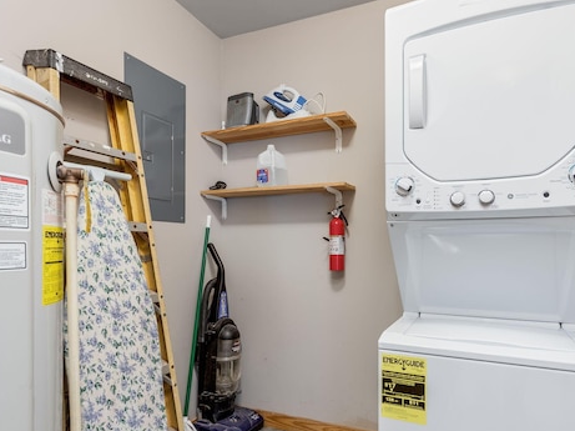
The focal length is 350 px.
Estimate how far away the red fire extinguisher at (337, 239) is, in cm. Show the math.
Opposite edges: (338, 207), (338, 272)
Physical span ≈ 37.8 cm
Apparent span = 272 - 207 = 65 px
Distance from the camera = focal length × physical span / apparent span = 350 × 37.8 / 65 = 203.5 cm
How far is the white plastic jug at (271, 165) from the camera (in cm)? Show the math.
Opposite edges: (271, 144), (271, 185)
Physical span ≈ 25.6 cm
Apparent span = 185 - 144 = 41 px
Distance from the camera = focal length × physical span / apparent span = 350 × 25.6 / 41 = 218.5 cm
